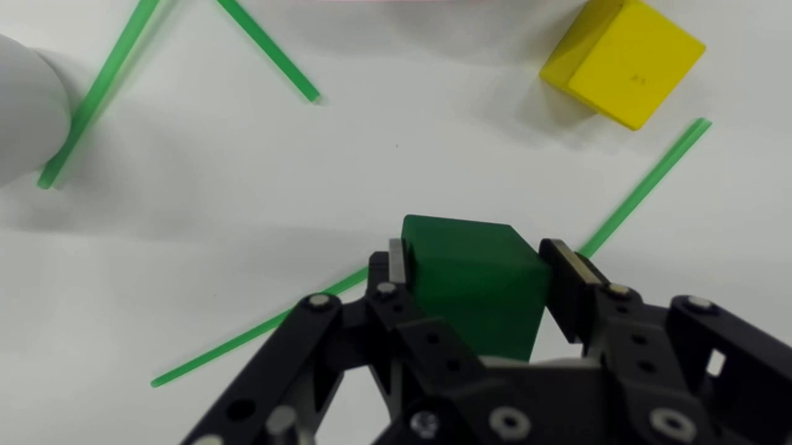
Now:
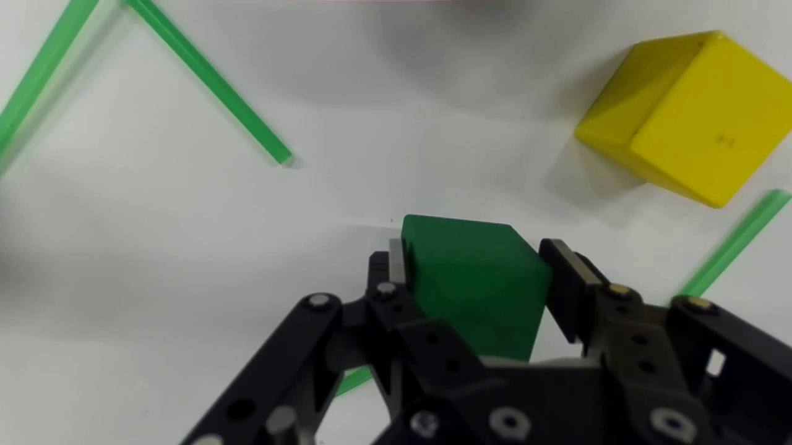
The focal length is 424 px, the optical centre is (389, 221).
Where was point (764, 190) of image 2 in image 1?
[692, 118]
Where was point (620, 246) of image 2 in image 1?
[575, 165]
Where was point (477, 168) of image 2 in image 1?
[463, 103]
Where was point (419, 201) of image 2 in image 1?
[418, 130]
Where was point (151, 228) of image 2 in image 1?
[214, 153]
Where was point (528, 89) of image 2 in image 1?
[503, 39]
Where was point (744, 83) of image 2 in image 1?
[652, 35]
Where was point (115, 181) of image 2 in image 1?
[186, 117]
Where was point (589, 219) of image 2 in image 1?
[551, 143]
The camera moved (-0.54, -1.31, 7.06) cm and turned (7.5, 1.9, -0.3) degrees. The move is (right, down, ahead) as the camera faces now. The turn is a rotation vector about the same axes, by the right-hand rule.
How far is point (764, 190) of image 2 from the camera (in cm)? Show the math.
Same point in image 1: (692, 118)
Lens distortion: small
Without the rotation = (692, 118) rotated by (-7.5, -1.9, 0.3) degrees = (665, 178)
Shift in x = 665 - 764 = -99 px
Pixels from centre = 665 - 389 = 276 px
Depth = (focal length * move right - pixels from centre * move ahead) / shift = (424 * (-0.54) - 276 * 7.06) / (-99) = (-228.96 - 1948.56) / (-99) = -2177.52 / (-99) = 22.0 cm
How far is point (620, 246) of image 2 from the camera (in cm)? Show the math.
Same point in image 1: (575, 165)
Lens distortion: small
Without the rotation = (575, 165) rotated by (-7.5, -1.9, 0.3) degrees = (557, 222)
Shift in x = 557 - 620 = -63 px
Pixels from centre = 557 - 389 = 168 px
Depth = (focal length * move right - pixels from centre * move ahead) / shift = (424 * (-0.54) - 168 * 7.06) / (-63) = (-228.96 - 1186.08) / (-63) = -1415.04 / (-63) = 22.5 cm
